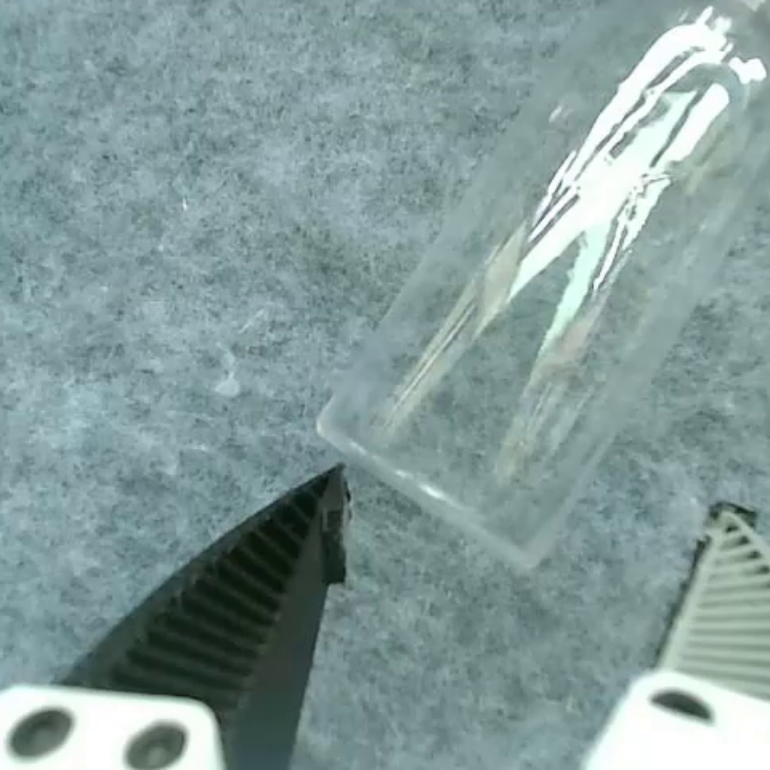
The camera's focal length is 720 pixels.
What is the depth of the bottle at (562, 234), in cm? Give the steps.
Physical span ≈ 4.9 cm
Edge pixels: (473, 177), (689, 316)
Span in pixels = sqrt((689 - 473)^2 + (316 - 177)^2) = 257 px
Depth = focal length * physical span / span in pixels = 720 * 4.9 / 257 = 13.7 cm
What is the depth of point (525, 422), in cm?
13.7
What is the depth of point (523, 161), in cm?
14.4
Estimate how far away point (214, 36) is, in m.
0.152
